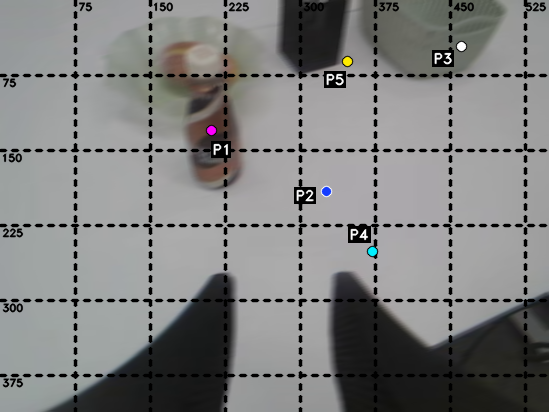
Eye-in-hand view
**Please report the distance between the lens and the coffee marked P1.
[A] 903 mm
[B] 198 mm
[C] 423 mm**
C

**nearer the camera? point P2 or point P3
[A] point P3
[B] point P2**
B

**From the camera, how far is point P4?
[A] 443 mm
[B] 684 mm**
A

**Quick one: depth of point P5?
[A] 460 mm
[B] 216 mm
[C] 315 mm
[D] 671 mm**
D

